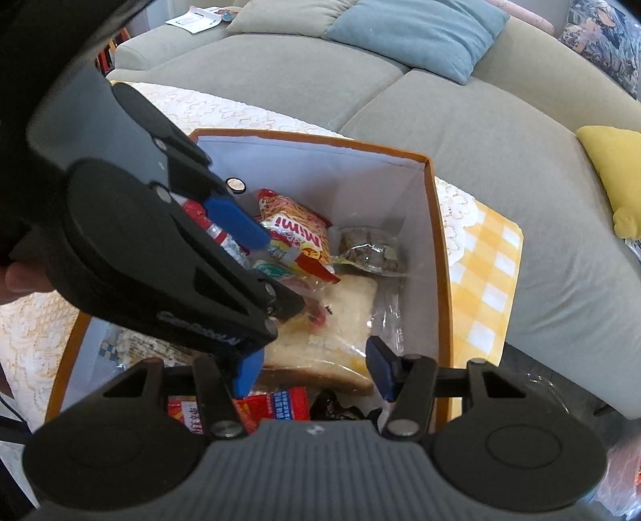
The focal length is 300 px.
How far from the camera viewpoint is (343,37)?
0.666m

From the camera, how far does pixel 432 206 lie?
8.01 inches

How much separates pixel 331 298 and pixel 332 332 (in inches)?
1.32

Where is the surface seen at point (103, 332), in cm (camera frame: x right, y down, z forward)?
(-14.0, 4.0, 15.9)

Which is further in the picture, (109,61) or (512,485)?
(109,61)

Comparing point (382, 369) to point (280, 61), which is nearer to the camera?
point (382, 369)

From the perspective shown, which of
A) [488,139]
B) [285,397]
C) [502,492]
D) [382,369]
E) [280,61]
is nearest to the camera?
[502,492]

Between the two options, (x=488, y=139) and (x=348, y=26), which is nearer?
(x=488, y=139)

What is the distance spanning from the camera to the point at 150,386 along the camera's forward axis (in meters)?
0.068

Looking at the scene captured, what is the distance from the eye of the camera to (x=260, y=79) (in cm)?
55.1

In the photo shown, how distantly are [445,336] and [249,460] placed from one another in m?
0.133

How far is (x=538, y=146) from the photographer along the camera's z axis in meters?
0.462

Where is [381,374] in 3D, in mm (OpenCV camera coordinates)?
(23, 37, 101)

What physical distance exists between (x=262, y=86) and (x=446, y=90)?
408 mm

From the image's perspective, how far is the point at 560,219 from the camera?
0.374 meters

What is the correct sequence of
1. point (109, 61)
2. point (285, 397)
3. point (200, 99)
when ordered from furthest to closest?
point (109, 61), point (200, 99), point (285, 397)

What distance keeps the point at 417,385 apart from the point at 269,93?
1.961ft

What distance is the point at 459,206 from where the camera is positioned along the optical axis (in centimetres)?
35.8

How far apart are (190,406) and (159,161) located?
16.2 centimetres

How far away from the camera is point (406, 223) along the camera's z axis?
0.262m

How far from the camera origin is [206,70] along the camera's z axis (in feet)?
1.968

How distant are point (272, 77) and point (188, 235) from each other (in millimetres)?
621

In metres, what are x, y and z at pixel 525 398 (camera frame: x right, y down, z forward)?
(0.054, 0.033, 0.059)
